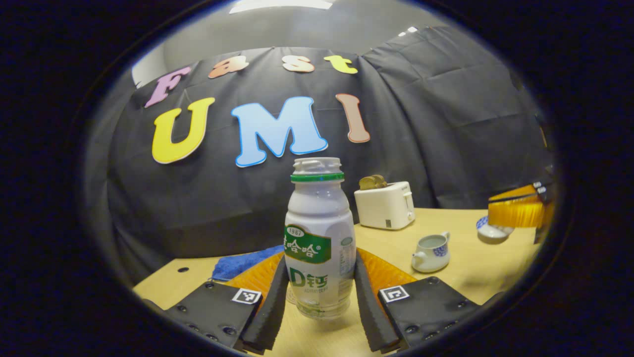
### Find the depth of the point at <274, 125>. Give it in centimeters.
It's roughly 56.2 centimeters from the lens.

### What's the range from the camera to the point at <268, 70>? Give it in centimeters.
The depth is 57.5 centimeters.

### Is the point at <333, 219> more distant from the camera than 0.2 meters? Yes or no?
No

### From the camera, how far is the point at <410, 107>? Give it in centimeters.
Approximately 75.5 centimeters.

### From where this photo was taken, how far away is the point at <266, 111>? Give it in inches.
Depth: 21.9 inches.

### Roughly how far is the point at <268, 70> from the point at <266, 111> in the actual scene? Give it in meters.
Around 0.311 meters, point to point.

